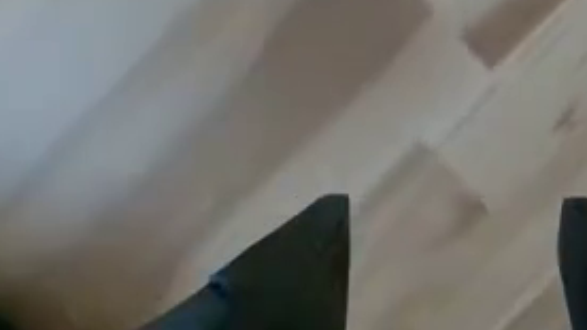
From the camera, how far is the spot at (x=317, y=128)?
0.282 m, roughly.

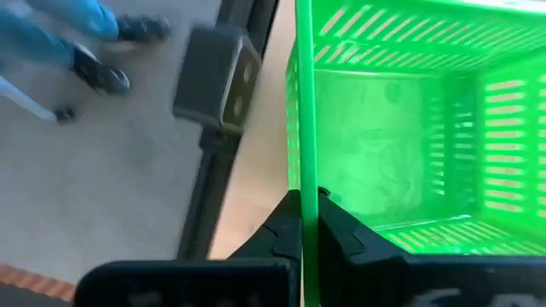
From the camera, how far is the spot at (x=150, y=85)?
0.969 m, roughly.

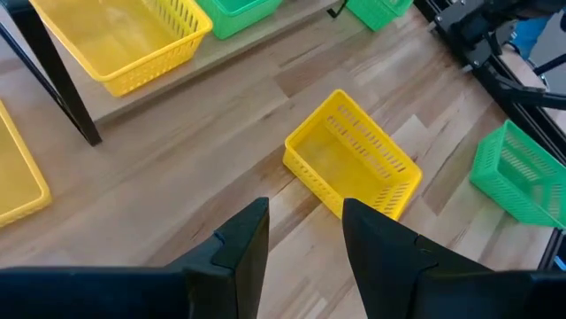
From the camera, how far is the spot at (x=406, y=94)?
0.481 m, roughly.

